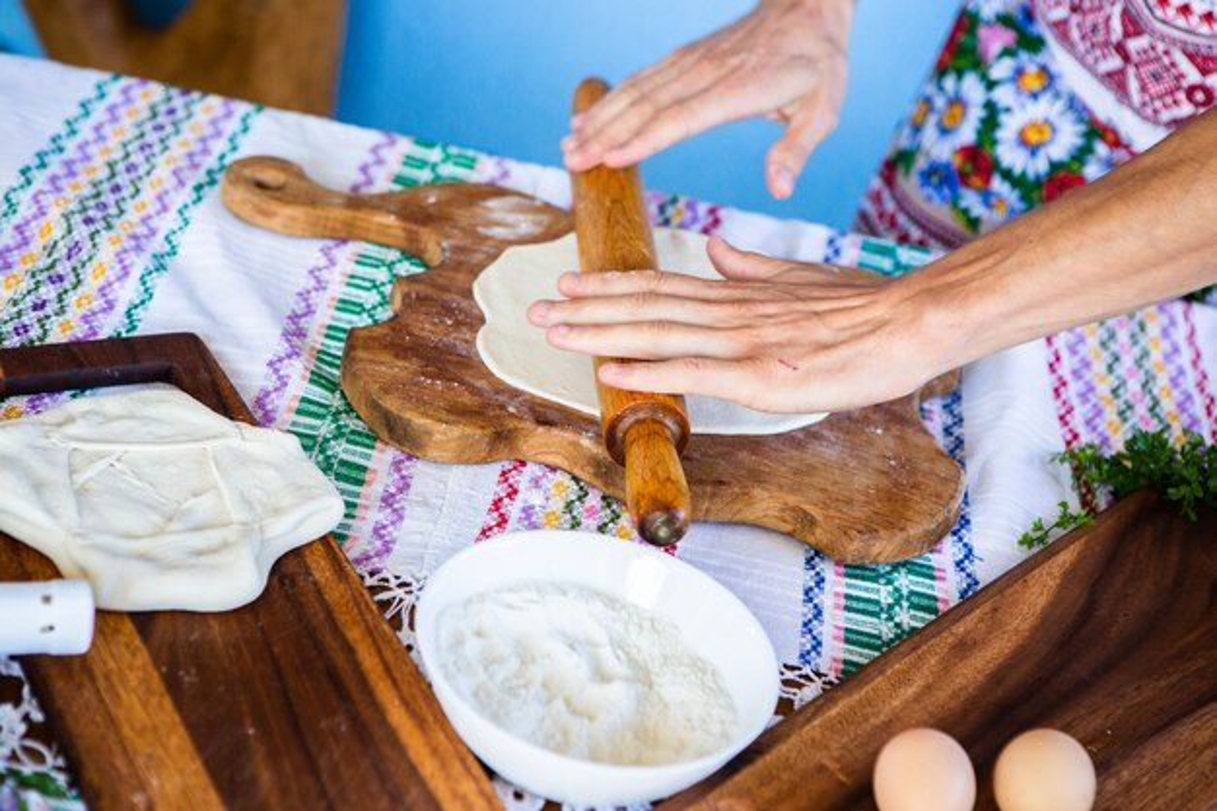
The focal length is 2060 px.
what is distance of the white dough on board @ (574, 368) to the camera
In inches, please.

about 39.1 in

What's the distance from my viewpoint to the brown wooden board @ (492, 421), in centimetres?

about 94.8 cm

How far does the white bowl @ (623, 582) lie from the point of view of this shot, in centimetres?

about 85.6 cm

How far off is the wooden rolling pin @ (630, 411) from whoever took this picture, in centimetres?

about 90.9 cm

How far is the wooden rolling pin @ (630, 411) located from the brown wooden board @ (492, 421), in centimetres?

about 7.4 cm

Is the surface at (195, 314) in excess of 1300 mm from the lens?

no

